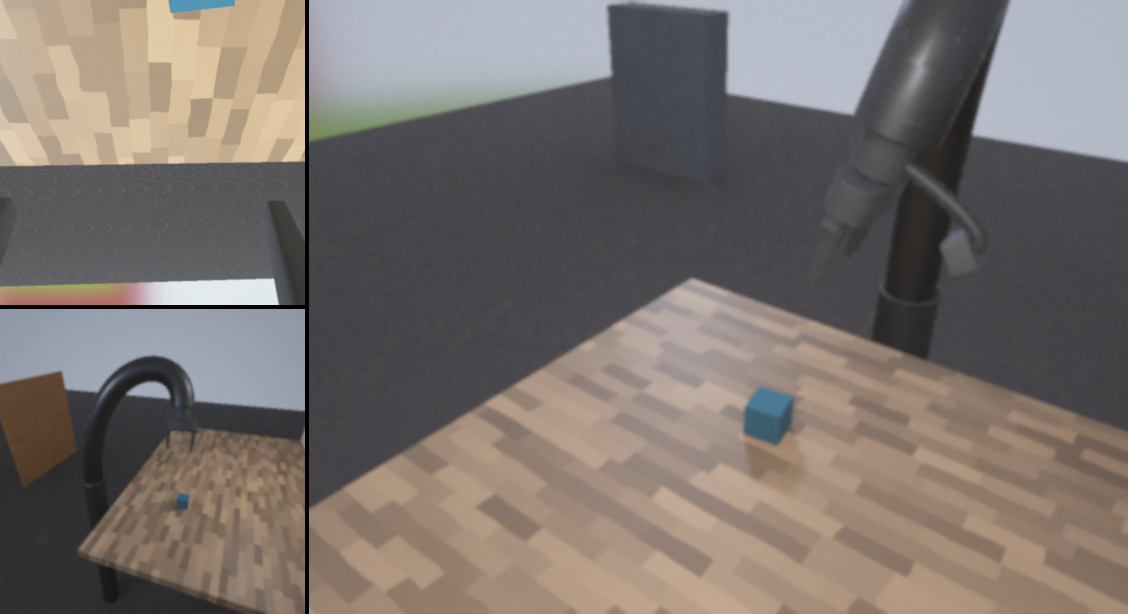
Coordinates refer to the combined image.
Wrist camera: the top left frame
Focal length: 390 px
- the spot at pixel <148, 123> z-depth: 16.8 inches
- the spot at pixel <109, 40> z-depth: 12.8 inches
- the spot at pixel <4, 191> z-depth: 94.9 inches
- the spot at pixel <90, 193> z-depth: 96.7 inches
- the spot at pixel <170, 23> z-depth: 12.2 inches
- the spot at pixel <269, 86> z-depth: 14.7 inches
